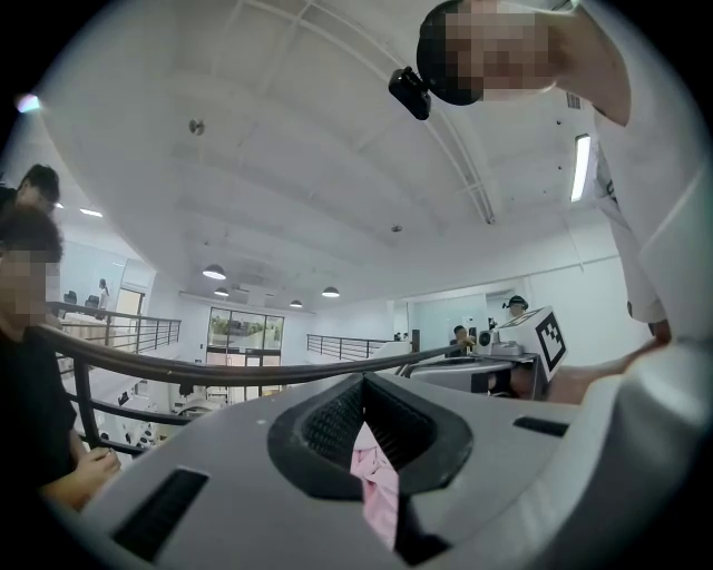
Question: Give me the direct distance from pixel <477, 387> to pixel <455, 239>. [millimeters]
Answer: roughly 4030 mm

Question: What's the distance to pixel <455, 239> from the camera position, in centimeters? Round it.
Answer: Estimated at 339 cm.

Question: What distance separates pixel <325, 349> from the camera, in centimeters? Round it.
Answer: Looks like 567 cm.

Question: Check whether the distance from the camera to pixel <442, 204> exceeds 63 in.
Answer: yes

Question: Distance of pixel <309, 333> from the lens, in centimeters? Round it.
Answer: The camera is 633 cm from pixel <309, 333>.

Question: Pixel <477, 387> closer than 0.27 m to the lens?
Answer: yes

